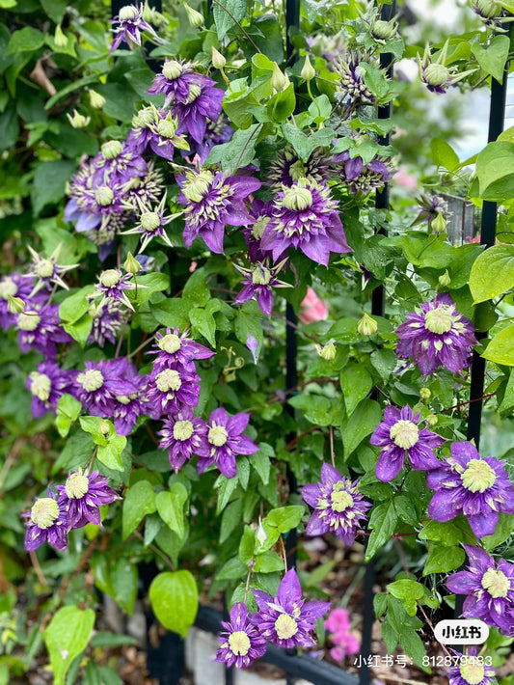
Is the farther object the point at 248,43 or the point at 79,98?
the point at 79,98

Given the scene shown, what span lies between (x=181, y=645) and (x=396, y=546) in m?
0.57

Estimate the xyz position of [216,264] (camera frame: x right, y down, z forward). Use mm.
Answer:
(-64, -123, 950)

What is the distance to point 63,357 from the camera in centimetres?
111

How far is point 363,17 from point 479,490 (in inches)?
23.3

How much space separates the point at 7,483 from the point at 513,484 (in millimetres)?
1312

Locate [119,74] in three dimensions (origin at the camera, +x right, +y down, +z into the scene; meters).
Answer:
(-0.24, -0.46, 1.04)

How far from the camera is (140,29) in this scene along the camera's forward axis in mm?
902

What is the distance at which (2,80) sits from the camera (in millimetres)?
1184

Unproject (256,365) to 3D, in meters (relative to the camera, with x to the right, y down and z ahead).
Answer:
(0.00, 0.04, 1.02)

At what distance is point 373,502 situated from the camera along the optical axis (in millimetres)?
844

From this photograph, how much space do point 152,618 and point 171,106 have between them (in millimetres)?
1122

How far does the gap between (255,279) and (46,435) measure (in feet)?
3.52

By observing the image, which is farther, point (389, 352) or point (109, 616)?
point (109, 616)

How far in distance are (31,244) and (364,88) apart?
35.1 inches

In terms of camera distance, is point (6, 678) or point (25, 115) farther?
point (6, 678)

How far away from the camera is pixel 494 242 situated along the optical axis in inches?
29.3

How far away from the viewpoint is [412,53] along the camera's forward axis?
81 centimetres

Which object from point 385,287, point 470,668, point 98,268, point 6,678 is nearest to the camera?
point 470,668

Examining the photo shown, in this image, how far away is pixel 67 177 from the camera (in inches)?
45.6

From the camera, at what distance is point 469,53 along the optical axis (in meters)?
0.71

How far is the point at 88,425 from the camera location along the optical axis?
2.64ft

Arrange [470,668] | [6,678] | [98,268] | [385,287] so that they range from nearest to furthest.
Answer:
[470,668] < [385,287] < [98,268] < [6,678]
